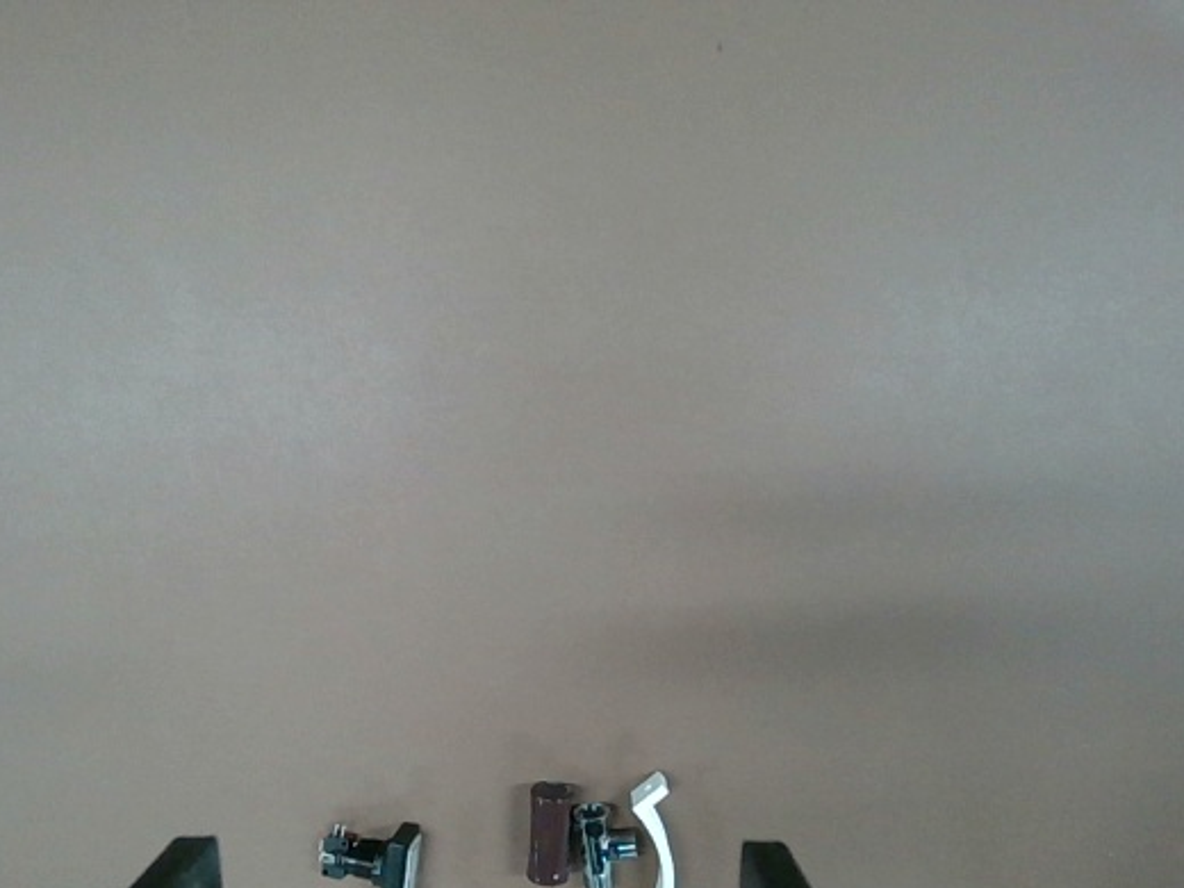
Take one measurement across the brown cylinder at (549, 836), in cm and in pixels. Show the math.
Actual span ≈ 6.6 cm
Edges: (547, 885), (553, 782)
Apparent span = √((553 - 547)² + (885 - 782)²) = 103 px
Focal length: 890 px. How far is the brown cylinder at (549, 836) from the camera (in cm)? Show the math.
Distance = focal length · actual span / apparent span = 890 · 6.6 / 103 = 57.0 cm
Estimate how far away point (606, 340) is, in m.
0.553
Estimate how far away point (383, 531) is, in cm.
56.8
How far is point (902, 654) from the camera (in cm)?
58.3
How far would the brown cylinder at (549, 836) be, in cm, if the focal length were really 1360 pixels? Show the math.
Distance = focal length · actual span / apparent span = 1360 · 6.6 / 103 = 87.1 cm
